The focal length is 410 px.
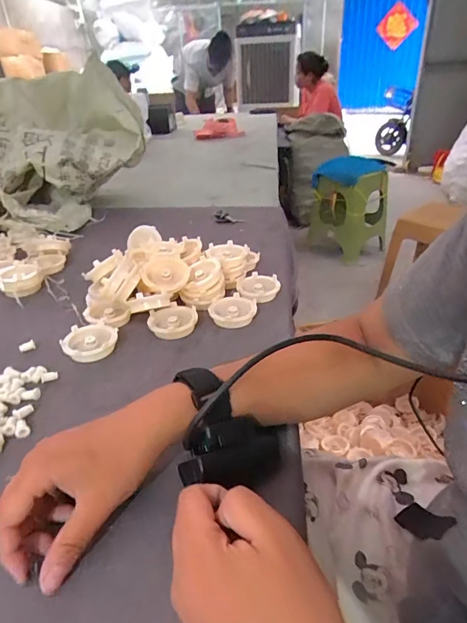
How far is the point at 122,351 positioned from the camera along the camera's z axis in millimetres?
463

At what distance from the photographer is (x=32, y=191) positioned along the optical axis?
83.0 centimetres

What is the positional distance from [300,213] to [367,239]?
0.482 m

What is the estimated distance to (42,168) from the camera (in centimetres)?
75.8

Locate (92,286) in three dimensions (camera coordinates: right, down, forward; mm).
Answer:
(-192, -35, 557)

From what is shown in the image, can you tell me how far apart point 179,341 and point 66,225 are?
1.478ft

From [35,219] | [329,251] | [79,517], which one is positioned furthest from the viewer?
[329,251]

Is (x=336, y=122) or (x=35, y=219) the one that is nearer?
(x=35, y=219)

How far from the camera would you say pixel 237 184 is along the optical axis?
115.0cm

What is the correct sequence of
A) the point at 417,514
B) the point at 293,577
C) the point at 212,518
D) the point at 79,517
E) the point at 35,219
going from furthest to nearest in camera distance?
1. the point at 35,219
2. the point at 417,514
3. the point at 79,517
4. the point at 212,518
5. the point at 293,577

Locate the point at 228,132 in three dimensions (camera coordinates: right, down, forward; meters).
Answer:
(-0.023, -0.766, 1.750)

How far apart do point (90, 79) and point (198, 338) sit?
2.237 ft

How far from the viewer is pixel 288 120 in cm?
248.6

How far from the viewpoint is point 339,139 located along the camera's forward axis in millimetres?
2588

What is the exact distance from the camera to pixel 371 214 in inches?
85.37

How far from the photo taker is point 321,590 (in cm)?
19.0

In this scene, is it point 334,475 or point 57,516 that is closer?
point 57,516

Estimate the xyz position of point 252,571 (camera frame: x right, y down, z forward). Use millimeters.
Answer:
(9, 121, 191)

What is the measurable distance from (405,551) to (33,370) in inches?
15.73

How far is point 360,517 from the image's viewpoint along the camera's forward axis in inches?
16.03

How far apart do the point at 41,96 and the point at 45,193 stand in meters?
0.208

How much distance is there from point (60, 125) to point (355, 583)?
101.1 centimetres

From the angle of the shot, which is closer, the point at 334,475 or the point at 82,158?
the point at 334,475
